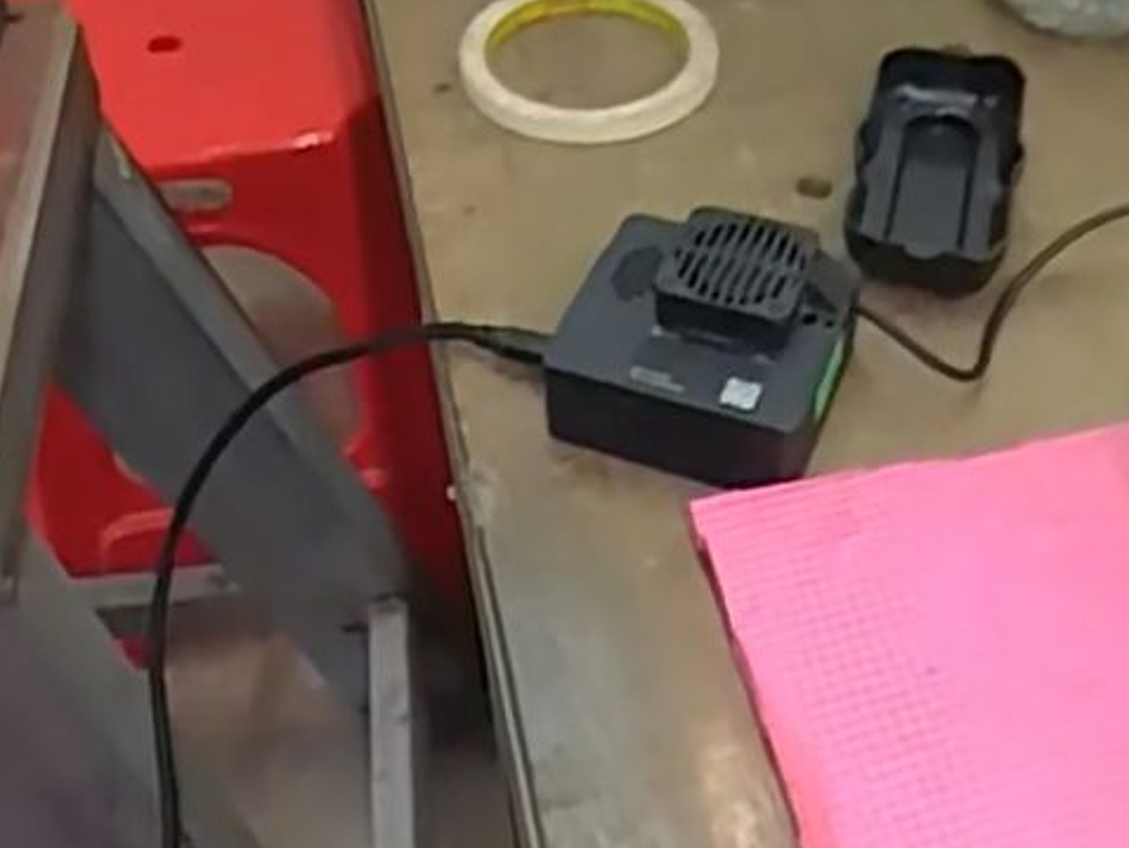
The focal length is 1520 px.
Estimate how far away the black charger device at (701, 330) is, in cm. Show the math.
Endpoints: (545, 348), (852, 346)
True size ≈ 9.0 cm
Size in the image = √((852 - 545)² + (348 - 346)²) = 307 px
Distance = focal length · true size / size in the image = 1520 · 9.0 / 307 = 44.6 cm
